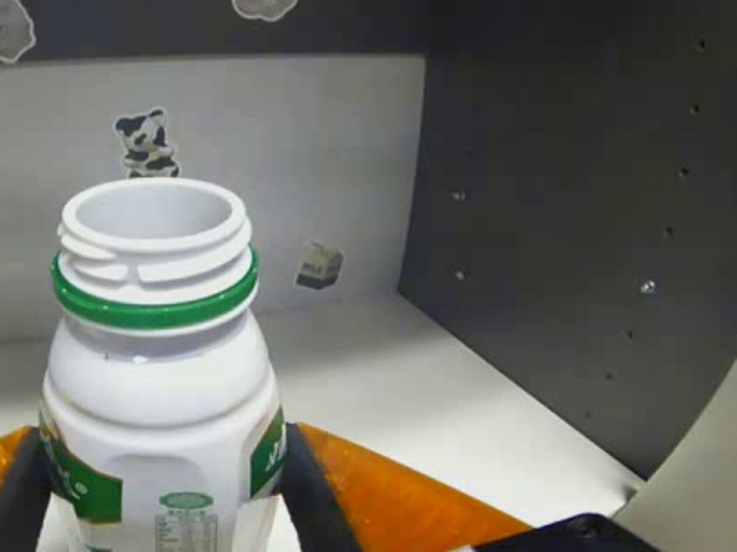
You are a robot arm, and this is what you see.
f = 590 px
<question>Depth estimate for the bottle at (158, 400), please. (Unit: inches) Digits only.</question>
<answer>3.6</answer>
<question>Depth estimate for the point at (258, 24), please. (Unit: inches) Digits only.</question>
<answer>12.0</answer>
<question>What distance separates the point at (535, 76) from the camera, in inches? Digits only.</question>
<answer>12.1</answer>
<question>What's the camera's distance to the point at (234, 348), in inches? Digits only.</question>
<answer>3.9</answer>
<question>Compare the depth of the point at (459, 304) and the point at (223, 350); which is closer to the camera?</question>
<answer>point at (223, 350)</answer>
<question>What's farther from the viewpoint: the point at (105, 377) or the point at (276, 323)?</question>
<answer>point at (276, 323)</answer>
